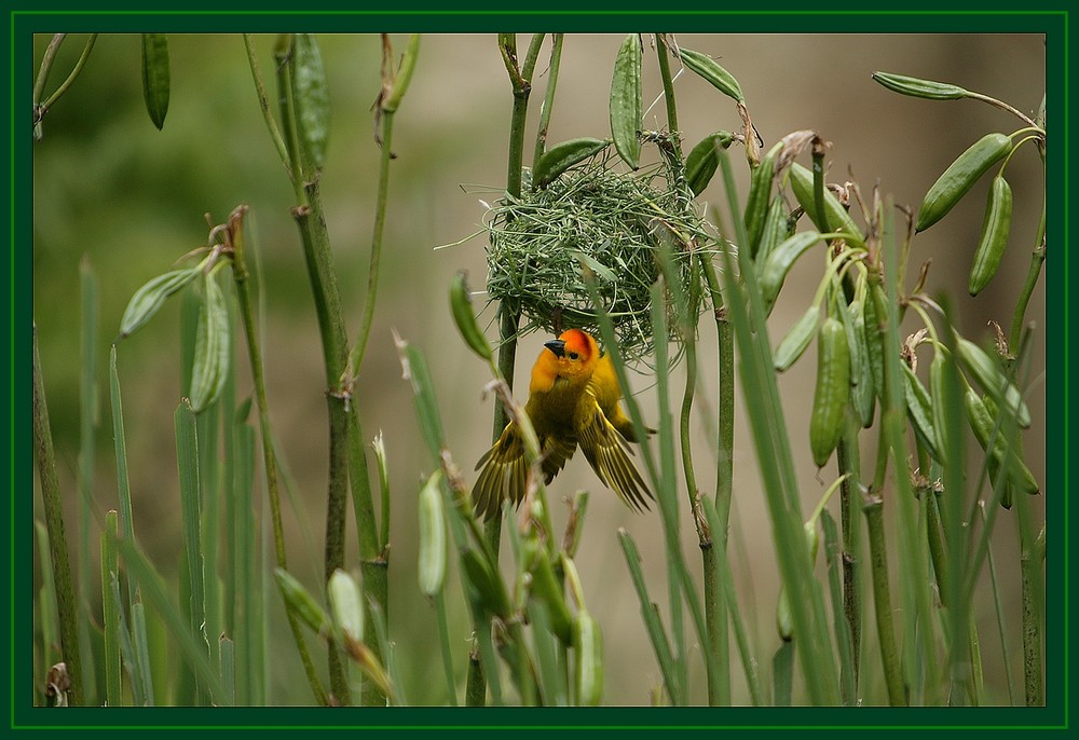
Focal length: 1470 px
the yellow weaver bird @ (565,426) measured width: 9.8 cm
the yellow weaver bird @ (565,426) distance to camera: 93.2 cm
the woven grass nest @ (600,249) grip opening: 11.5 cm
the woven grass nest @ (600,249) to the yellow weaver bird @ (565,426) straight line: 16.9 cm
